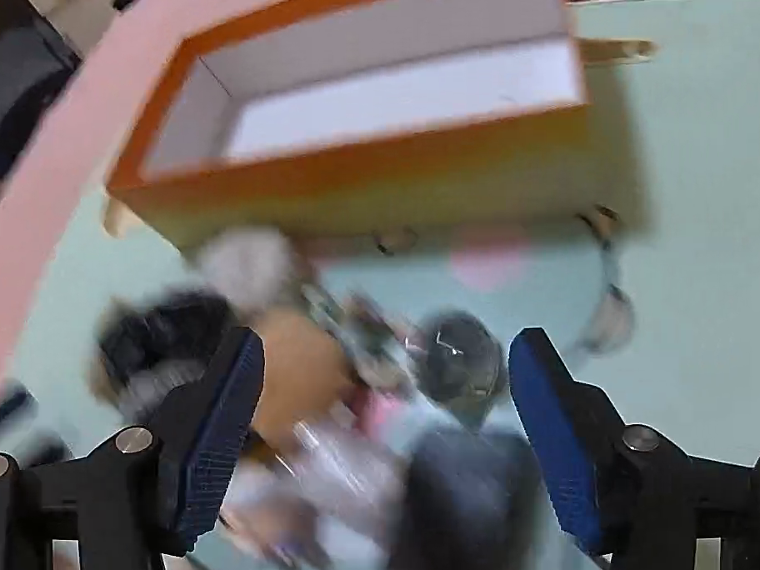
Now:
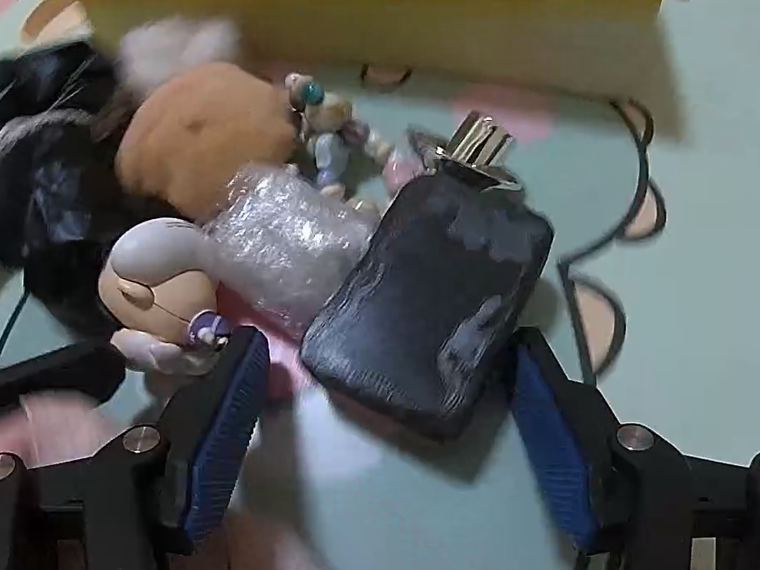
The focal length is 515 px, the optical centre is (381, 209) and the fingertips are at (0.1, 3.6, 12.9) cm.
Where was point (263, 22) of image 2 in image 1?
[294, 217]
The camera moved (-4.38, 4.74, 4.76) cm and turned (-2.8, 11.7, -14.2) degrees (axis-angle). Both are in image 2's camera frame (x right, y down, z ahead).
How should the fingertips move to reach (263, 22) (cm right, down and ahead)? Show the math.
Same point in image 1: (294, 217)
Lens distortion: too large to triangulate
Estimated depth ≈ 17.9 cm
Right of the camera ≈ -4.4 cm
Down from the camera ≈ -7.0 cm
From the fingertips = (right, down, depth) - fingertips = (-4.4, -7.0, 17.9) - (0.1, 3.6, 12.9) = (-4.5, -10.6, 5.0) cm
Between the fingers? no
